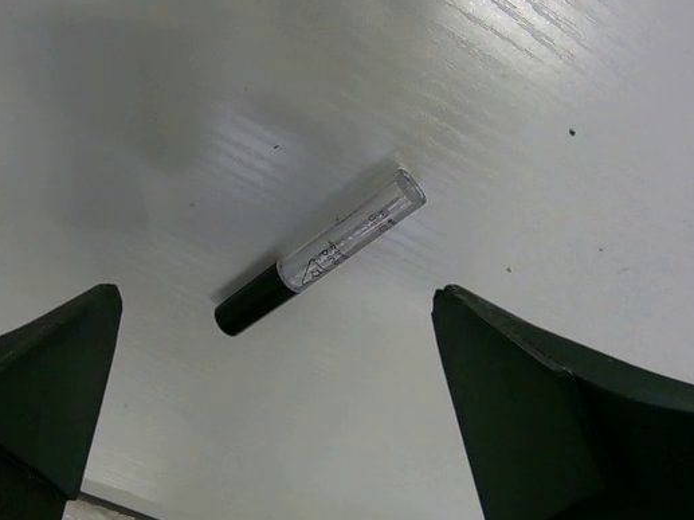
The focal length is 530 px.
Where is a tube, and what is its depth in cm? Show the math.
Position in the image: (399, 196)
Edge pixels: (309, 243), (330, 271)
Apparent size = √((330 - 309)² + (271 - 243)²) = 35 px
Real size ≈ 1.2 cm
Distance from the camera = focal length · real size / apparent size = 530 · 1.2 / 35 = 18.2 cm
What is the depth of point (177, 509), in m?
0.292
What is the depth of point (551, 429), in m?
0.085
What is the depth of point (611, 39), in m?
0.150
